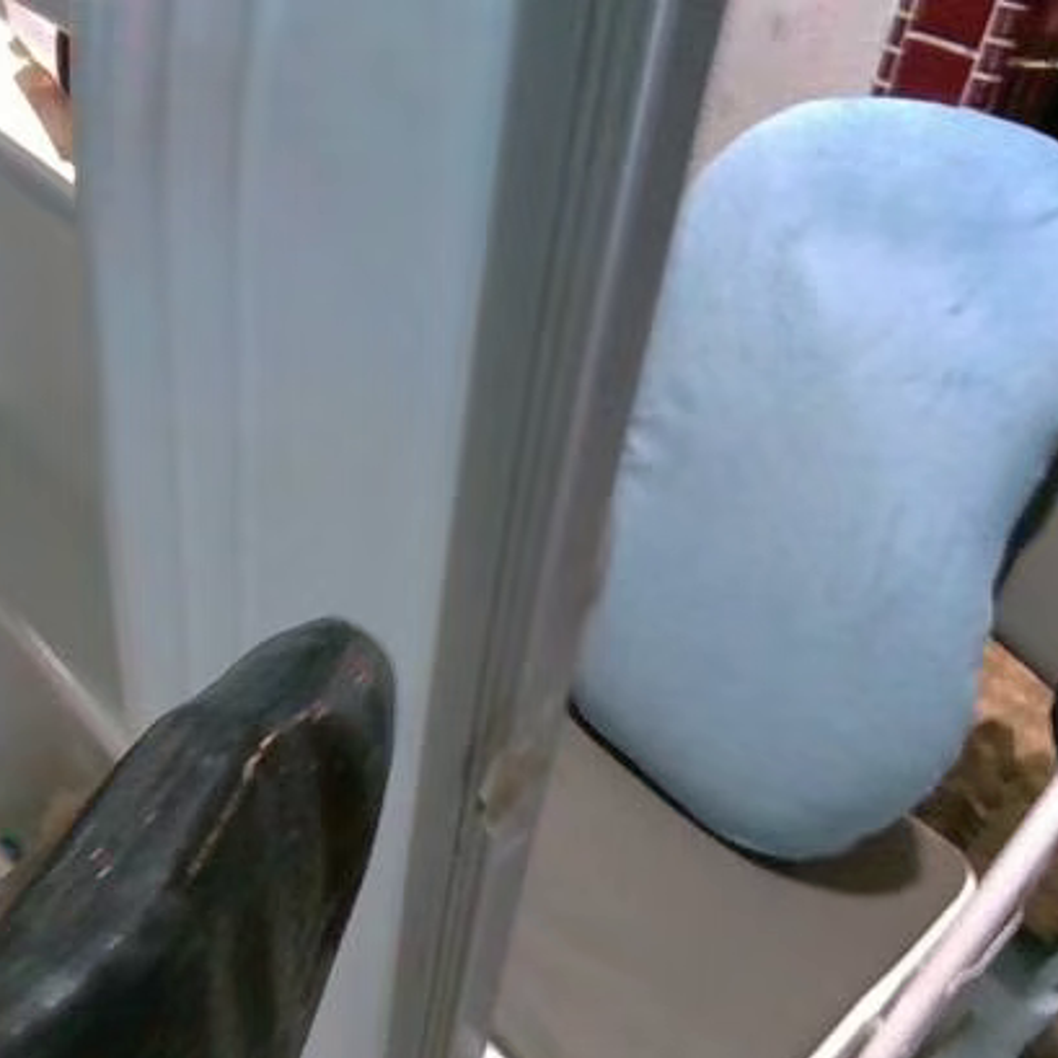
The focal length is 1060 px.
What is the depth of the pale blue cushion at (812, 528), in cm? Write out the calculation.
Actual size ≈ 46.7 cm
Opposite edges: (713, 828), (953, 109)
Size in the image = √((953 - 713)² + (828 - 109)²) = 758 px
Distance from the camera = focal length · actual size / size in the image = 1060 · 46.7 / 758 = 65.3 cm
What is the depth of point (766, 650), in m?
0.653
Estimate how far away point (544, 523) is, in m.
0.288
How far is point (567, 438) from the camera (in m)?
0.273
